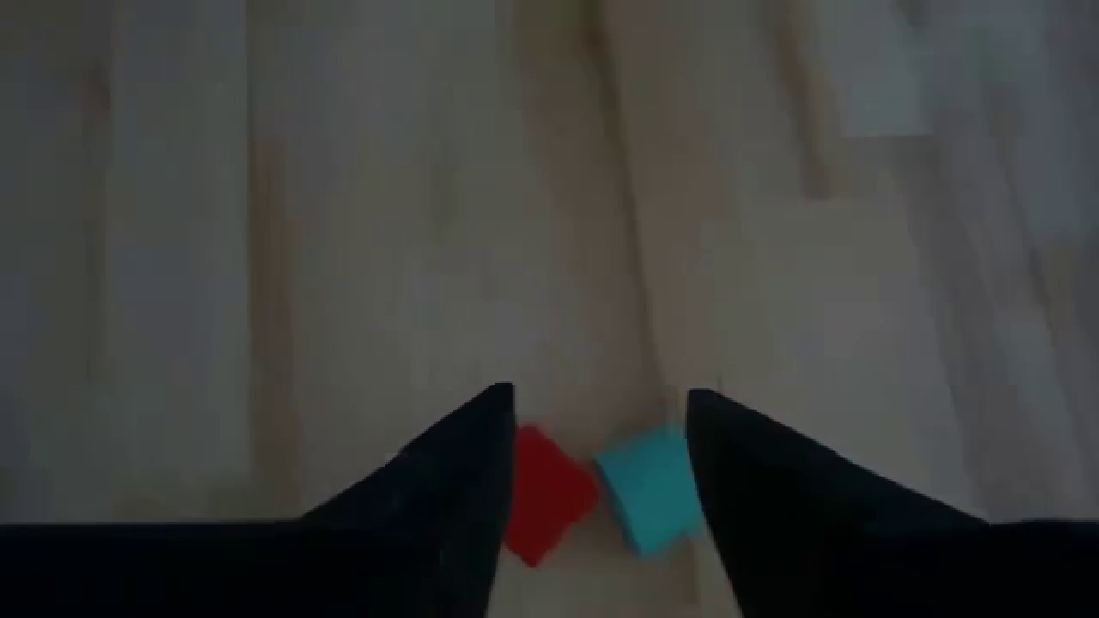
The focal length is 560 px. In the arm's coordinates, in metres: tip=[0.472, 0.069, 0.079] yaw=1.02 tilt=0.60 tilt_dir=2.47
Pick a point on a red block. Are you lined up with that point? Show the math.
Red block: pixel (555, 490)
Going straight down, the gripper lands at: (566, 426)
Error right in the picture ≈ -0.006 m
Error up in the picture ≈ -0.019 m
Picture right, in the arm's axes = (cos(yaw), sin(yaw)) = (cos(1.02), sin(1.02)) = (0.523, 0.852)
Picture up, in the arm's axes = (-sin(yaw), cos(yaw)) = (-0.852, 0.523)
Move = error right · picture right + error up · picture up = -0.006 · (0.523, 0.852) + (-0.019) · (-0.852, 0.523) = (0.013, -0.015) m
New position = tip + move = (0.472, 0.069) + (0.013, -0.015) = (0.485, 0.054) m
Length of the move = √(0.013² + (-0.015)²) = 0.01985 m
Lined up (within 0.02 m)? 0.01985 < 0.02, so yes
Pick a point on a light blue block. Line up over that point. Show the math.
Light blue block: pixel (646, 472)
Going straight down, the gripper lands at: (566, 426)
Error right in the picture ≈ 0.024 m
Error up in the picture ≈ -0.014 m
Picture right, in the arm's axes = (cos(yaw), sin(yaw)) = (cos(1.02), sin(1.02)) = (0.523, 0.852)
Picture up, in the arm's axes = (-sin(yaw), cos(yaw)) = (-0.852, 0.523)
Move = error right · picture right + error up · picture up = 0.024 · (0.523, 0.852) + (-0.014) · (-0.852, 0.523) = (0.024, 0.013) m
New position = tip + move = (0.472, 0.069) + (0.024, 0.013) = (0.496, 0.082) m
Length of the move = √(0.024² + 0.013²) = 0.027 m
Lined up to begin with (within 0.02 m)? 0.027 ≥ 0.02, so no
